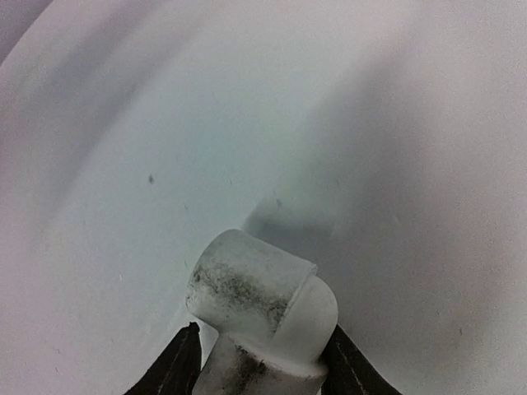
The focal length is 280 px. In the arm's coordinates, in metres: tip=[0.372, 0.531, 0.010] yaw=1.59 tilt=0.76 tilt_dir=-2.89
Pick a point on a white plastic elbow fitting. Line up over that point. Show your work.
White plastic elbow fitting: pixel (263, 317)
Spot straight below the gripper: (263, 339)
Gap right in the picture ~ 0.004 m
Gap up in the picture ~ 0.012 m
Picture right, in the arm's axes = (cos(yaw), sin(yaw)) = (cos(1.59), sin(1.59)) = (-0.019, 1.000)
Picture up, in the arm's axes = (-sin(yaw), cos(yaw)) = (-1.000, -0.019)
Move = gap right * picture right + gap up * picture up = 0.004 * (-0.019, 1.000) + 0.012 * (-1.000, -0.019) = (-0.012, 0.004) m
Goal = tip + move = (0.372, 0.531) + (-0.012, 0.004) = (0.360, 0.535) m
Distance to move = sqrt((-0.012)**2 + 0.004**2) = 0.013 m
Already lined up (within 0.02 m)? 0.013 < 0.02, so yes
